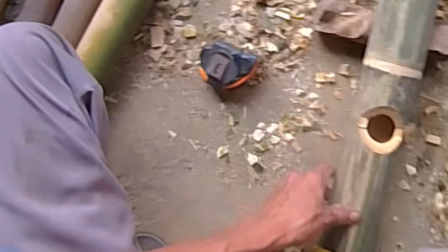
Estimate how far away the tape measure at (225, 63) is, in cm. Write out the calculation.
Edges: (199, 66), (258, 66)
Actual size ≈ 7.7 cm
Apparent size = 258 - 199 = 59 px
Focal length ≈ 460 px
Distance from the camera = focal length × actual size / apparent size = 460 × 7.7 / 59 = 60.0 cm
